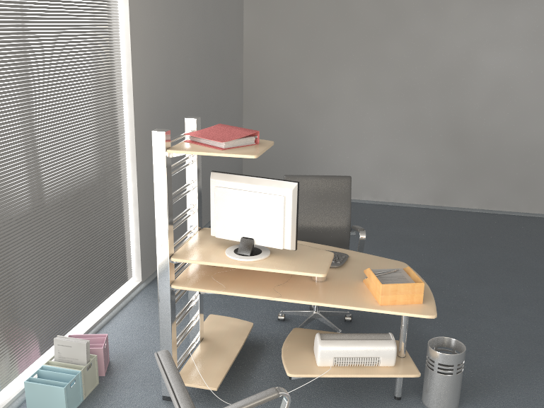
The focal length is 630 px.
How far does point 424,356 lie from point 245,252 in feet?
5.18

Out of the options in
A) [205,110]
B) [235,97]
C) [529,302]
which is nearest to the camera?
[529,302]

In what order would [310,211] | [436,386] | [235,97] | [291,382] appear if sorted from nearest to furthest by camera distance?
[436,386]
[291,382]
[310,211]
[235,97]

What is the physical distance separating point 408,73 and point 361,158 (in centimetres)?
112

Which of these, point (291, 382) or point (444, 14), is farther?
point (444, 14)

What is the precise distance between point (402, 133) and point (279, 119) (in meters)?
1.49

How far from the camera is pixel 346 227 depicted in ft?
14.8

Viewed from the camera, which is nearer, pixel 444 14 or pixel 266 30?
pixel 444 14

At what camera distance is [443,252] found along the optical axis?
19.9 feet

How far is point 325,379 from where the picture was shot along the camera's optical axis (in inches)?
151

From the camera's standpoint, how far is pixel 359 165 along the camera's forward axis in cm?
761

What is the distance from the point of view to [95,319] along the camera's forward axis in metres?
4.43

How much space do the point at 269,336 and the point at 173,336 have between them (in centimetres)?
103

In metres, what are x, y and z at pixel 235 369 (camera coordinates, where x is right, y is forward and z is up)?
(-0.23, 3.93, -1.05)

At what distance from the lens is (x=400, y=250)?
6.09 meters

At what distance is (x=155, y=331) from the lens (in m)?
4.38

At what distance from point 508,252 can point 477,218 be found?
1126 millimetres

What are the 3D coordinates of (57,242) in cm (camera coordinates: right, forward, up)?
(-136, 396, -24)

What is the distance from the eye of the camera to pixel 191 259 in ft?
10.9

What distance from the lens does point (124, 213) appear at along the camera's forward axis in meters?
4.87

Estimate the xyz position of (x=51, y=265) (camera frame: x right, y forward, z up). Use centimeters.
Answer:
(-138, 390, -39)

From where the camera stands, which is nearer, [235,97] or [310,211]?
[310,211]

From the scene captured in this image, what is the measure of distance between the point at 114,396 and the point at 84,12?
2.42m
